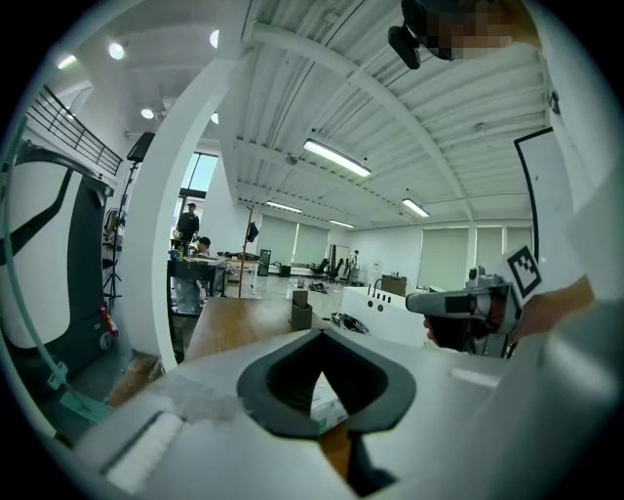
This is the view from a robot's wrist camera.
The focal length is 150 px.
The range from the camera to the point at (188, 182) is 14.7 feet.
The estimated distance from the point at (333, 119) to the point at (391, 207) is 9.4 feet.
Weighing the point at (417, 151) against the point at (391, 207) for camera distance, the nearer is the point at (417, 151).
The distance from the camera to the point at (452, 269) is 10.8 feet.
